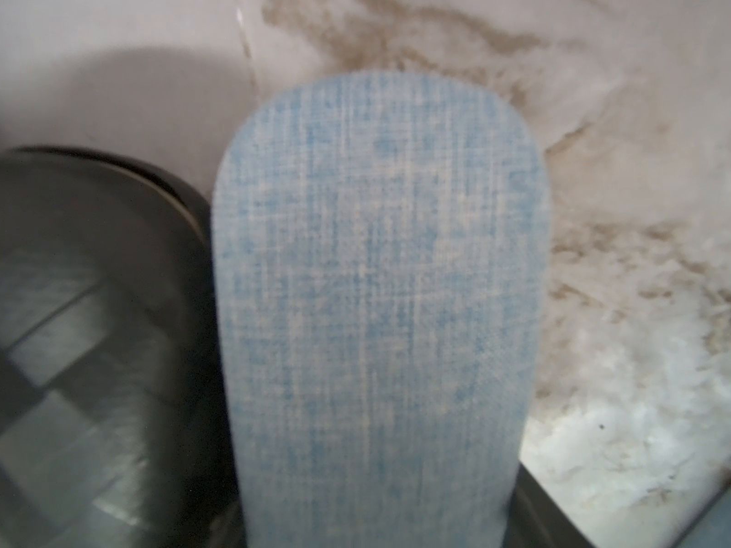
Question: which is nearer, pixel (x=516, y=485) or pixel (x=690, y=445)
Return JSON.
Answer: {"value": "pixel (x=516, y=485)"}

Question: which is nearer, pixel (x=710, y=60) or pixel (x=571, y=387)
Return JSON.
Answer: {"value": "pixel (x=710, y=60)"}

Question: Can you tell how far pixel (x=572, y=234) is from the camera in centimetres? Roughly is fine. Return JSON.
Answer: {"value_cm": 8}

